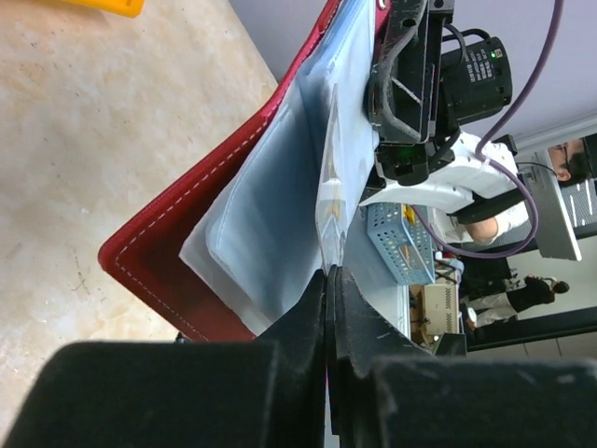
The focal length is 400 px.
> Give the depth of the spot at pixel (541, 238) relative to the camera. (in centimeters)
98.4 centimeters
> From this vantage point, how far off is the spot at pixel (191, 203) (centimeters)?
10.8 centimeters
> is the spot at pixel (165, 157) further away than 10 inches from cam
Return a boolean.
true
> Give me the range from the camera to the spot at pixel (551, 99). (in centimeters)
68.0 centimeters
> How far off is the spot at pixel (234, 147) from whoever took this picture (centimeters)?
11.3 centimeters
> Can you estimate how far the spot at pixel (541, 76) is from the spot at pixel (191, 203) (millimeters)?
745 millimeters
